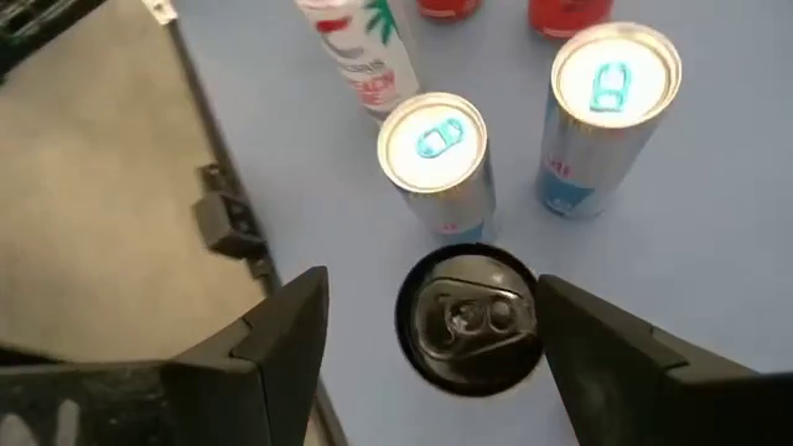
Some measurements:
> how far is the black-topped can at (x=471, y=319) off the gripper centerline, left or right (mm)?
14 mm to the right
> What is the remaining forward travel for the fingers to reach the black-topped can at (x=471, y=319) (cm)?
about 2.3 cm
